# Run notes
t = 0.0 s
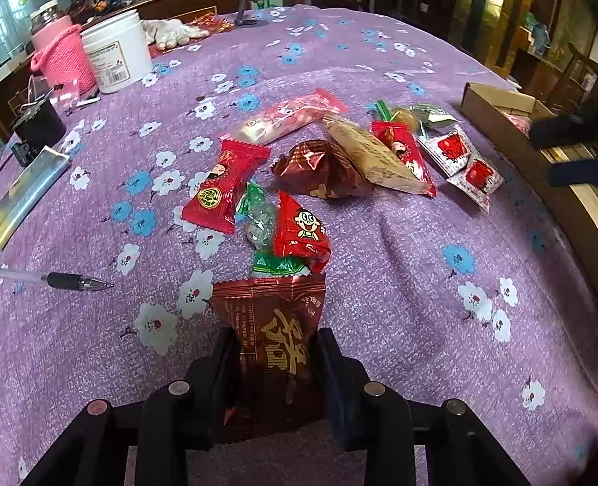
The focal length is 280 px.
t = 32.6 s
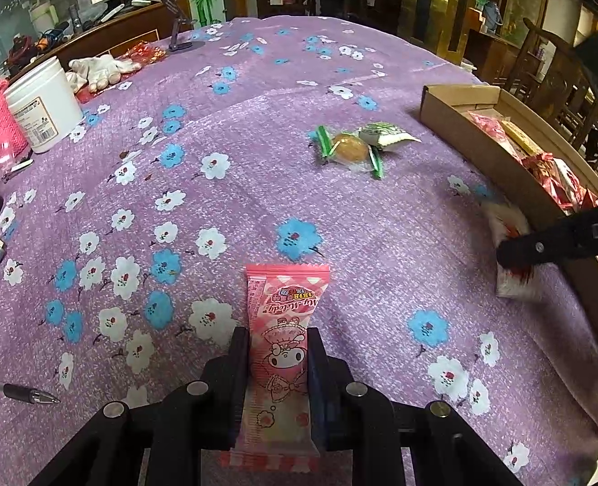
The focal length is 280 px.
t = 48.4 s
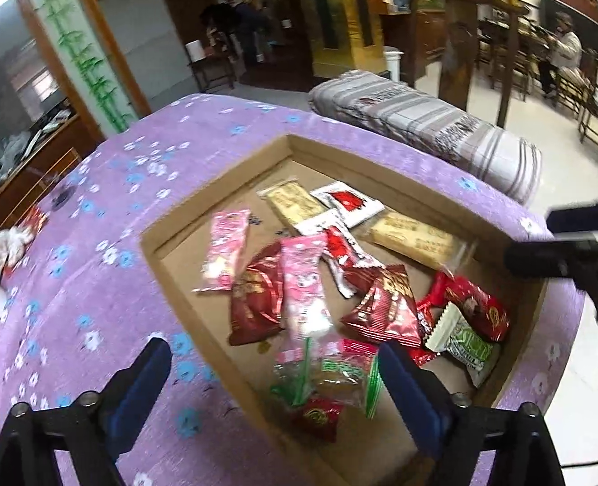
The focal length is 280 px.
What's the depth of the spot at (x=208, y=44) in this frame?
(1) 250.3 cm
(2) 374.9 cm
1
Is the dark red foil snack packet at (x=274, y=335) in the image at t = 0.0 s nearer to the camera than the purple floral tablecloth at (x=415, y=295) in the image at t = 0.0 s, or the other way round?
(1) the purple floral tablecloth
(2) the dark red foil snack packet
2
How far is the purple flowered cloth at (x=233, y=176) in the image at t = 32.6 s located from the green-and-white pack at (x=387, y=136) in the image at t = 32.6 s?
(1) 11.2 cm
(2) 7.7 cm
1
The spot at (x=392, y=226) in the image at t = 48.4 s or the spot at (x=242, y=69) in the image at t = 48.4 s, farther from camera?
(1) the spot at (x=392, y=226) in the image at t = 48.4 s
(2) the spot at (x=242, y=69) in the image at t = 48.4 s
2
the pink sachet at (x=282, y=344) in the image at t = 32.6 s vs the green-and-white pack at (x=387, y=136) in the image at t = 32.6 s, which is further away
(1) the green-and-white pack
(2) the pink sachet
1
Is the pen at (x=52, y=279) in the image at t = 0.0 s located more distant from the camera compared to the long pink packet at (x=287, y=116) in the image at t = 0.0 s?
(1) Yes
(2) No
2
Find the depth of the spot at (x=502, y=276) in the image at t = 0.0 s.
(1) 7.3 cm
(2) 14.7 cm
2
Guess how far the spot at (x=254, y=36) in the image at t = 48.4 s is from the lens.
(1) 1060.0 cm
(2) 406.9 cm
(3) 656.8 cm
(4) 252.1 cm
4
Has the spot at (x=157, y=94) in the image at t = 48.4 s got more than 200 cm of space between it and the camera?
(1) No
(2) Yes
2
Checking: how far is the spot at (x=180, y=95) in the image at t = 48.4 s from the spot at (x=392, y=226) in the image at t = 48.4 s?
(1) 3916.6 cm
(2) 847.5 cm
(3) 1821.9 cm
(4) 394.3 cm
4
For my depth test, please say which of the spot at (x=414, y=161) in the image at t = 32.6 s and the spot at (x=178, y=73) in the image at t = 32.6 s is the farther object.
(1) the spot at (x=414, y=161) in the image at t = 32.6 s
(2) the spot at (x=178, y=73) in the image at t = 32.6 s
2
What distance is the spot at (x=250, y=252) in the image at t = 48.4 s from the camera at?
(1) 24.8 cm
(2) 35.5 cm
1
